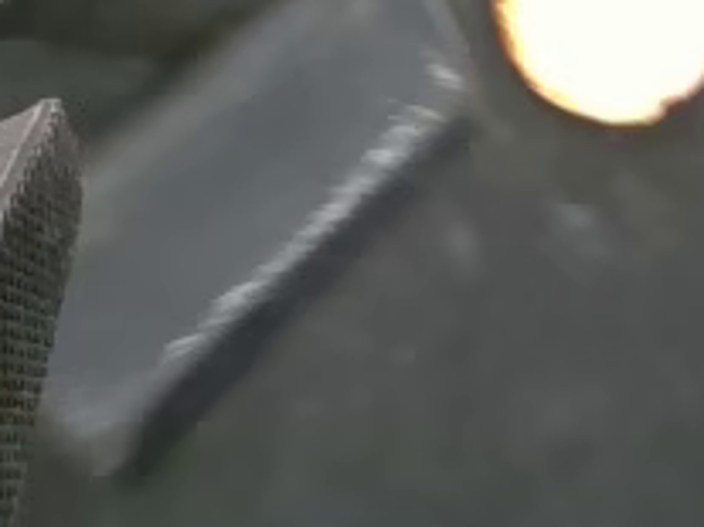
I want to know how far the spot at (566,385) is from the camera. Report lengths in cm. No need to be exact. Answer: 36 centimeters
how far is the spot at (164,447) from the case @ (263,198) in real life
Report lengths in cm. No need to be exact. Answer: 7 centimeters
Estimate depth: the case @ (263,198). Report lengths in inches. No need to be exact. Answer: 12 inches
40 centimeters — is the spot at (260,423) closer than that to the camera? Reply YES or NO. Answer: YES
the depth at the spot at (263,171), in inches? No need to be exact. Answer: 12 inches
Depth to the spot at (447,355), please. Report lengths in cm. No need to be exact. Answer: 35 centimeters
